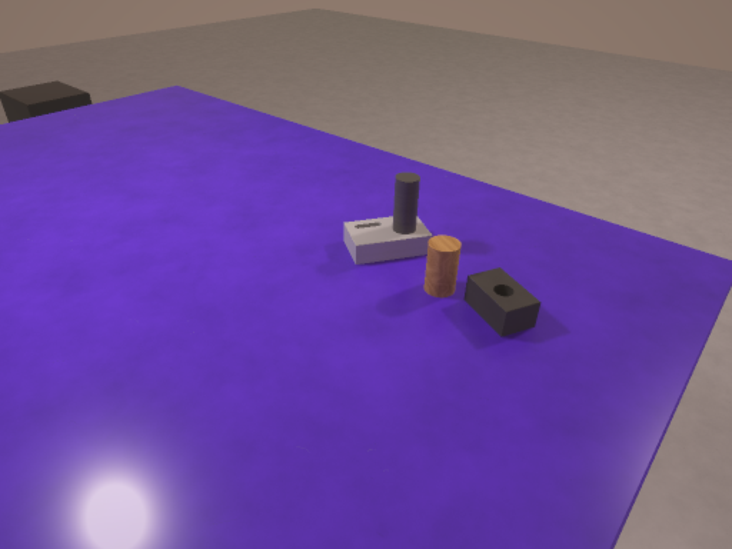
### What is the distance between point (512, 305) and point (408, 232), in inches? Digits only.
6.2

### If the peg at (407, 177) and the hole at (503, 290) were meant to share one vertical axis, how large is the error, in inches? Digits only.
5.9

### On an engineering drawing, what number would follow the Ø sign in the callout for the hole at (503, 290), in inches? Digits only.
0.8

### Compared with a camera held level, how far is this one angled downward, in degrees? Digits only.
34

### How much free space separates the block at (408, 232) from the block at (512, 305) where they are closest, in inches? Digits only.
3.5

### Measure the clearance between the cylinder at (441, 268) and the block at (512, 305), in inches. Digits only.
0.5

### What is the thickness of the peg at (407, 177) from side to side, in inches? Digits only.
1.0

